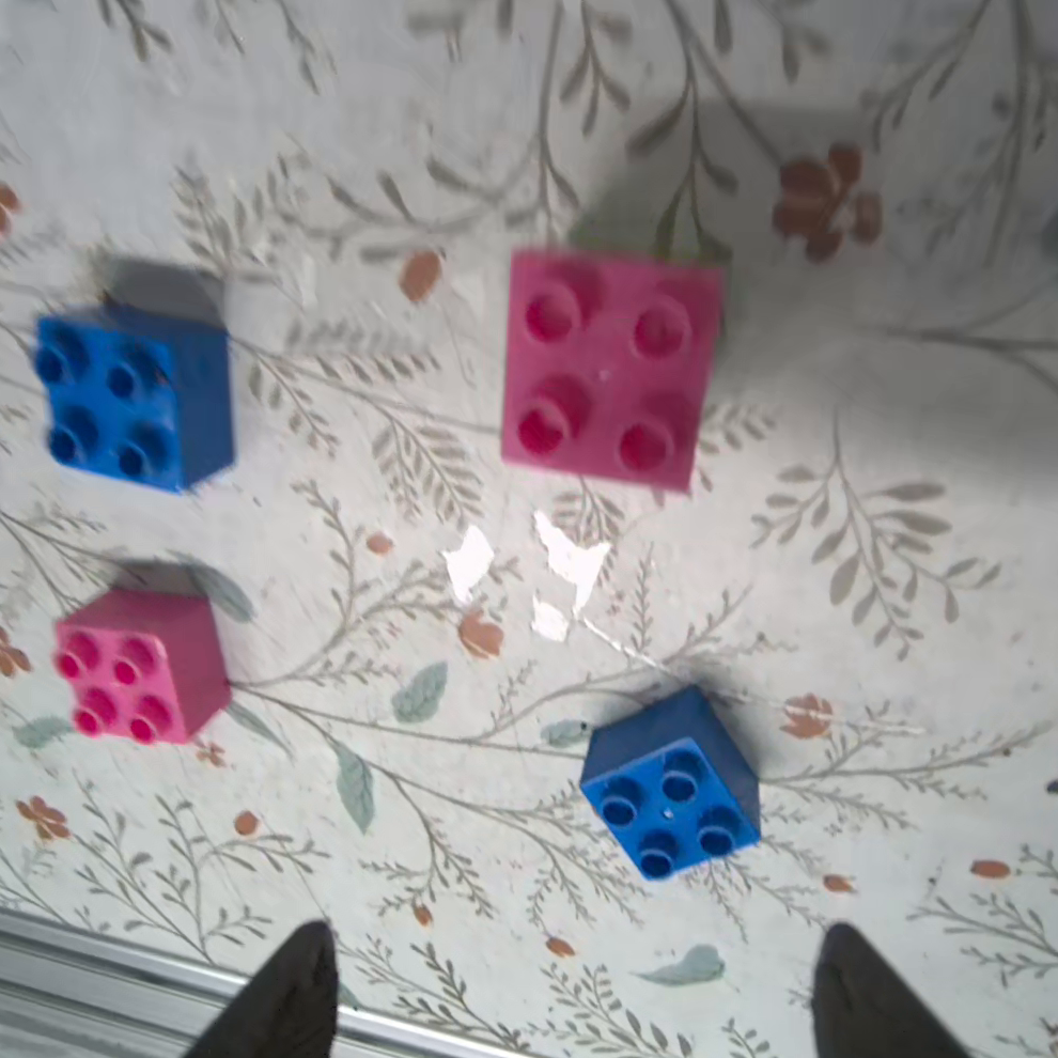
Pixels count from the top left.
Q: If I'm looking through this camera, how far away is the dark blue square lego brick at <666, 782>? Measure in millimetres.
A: 163 millimetres.
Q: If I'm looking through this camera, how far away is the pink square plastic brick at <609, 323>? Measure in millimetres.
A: 107 millimetres.
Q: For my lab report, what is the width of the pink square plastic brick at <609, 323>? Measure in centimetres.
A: 3.1 centimetres.
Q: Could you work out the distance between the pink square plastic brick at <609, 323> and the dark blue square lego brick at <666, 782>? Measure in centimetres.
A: 10.0 centimetres.
